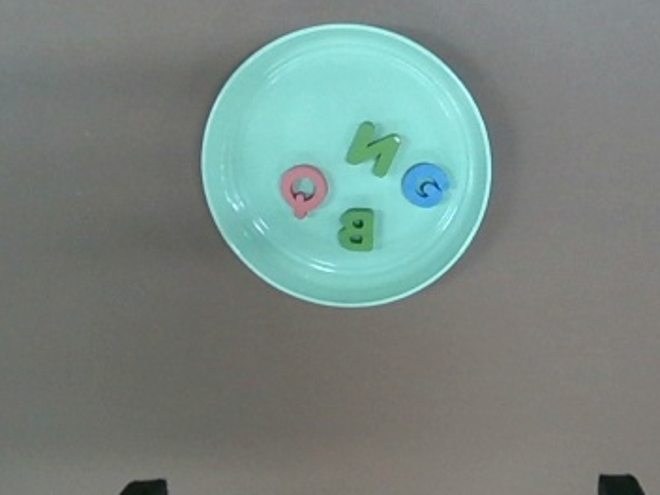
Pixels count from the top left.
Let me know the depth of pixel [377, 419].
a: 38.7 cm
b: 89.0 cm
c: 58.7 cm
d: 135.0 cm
c: 58.7 cm
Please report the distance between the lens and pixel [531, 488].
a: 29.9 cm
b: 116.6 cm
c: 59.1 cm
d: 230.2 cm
c: 59.1 cm
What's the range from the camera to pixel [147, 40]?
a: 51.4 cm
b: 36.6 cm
a: 51.4 cm
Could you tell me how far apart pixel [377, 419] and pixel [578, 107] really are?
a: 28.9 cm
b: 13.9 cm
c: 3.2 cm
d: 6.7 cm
a: 28.9 cm
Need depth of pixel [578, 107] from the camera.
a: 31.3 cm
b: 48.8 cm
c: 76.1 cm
b: 48.8 cm
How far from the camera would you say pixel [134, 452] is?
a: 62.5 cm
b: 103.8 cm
a: 62.5 cm
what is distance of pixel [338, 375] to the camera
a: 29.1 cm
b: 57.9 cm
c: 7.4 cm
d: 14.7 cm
b: 57.9 cm
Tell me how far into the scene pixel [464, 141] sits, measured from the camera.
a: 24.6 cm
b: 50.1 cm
b: 50.1 cm
